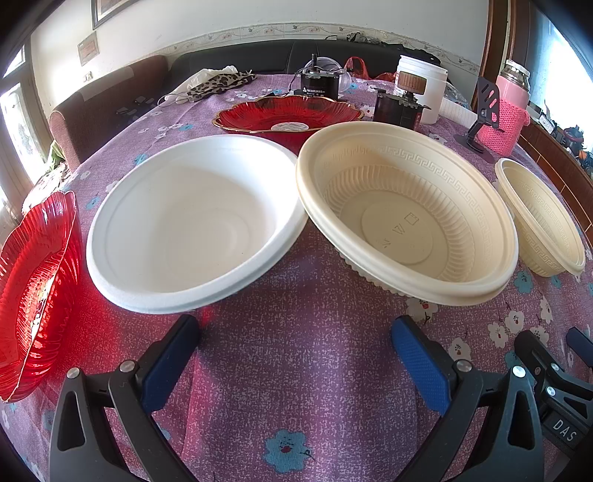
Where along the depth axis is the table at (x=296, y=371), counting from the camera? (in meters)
That's 0.10 metres.

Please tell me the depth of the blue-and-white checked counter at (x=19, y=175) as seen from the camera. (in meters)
The camera can't see the blue-and-white checked counter from here.

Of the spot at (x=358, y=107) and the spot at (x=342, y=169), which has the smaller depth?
The closer one is the spot at (x=342, y=169).

